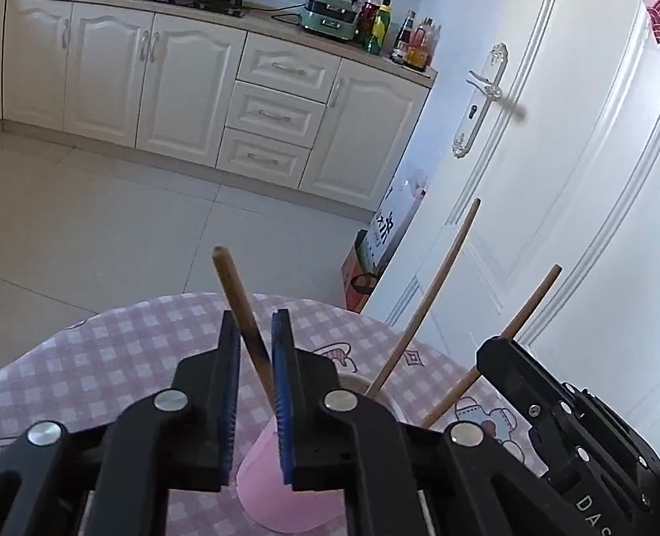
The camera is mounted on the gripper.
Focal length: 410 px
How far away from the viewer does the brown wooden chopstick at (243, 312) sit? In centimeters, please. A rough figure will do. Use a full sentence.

The brown wooden chopstick at (243, 312) sits 12 cm from the camera.

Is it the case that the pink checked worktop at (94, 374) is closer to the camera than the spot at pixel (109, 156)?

yes

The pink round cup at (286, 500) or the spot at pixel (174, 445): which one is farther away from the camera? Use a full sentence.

In this photo, of the pink round cup at (286, 500) and the spot at pixel (174, 445), the more distant one is the pink round cup at (286, 500).

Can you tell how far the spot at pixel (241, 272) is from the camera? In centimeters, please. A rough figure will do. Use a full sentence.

The spot at pixel (241, 272) sits 145 cm from the camera.

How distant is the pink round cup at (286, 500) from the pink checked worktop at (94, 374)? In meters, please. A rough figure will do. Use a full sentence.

The pink checked worktop at (94, 374) and the pink round cup at (286, 500) sit about 0.18 m from each other.

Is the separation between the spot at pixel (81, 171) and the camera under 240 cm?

yes

